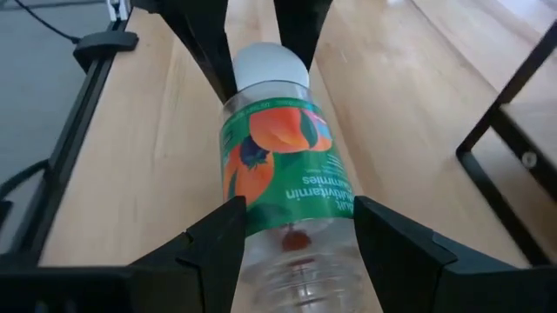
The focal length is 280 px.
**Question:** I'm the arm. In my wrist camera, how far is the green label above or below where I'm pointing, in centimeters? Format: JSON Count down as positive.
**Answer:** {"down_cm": -1.4}

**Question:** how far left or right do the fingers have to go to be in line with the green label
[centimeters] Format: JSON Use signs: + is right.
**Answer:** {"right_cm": -0.8}

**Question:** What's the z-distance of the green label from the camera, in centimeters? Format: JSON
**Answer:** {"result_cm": 11.0}

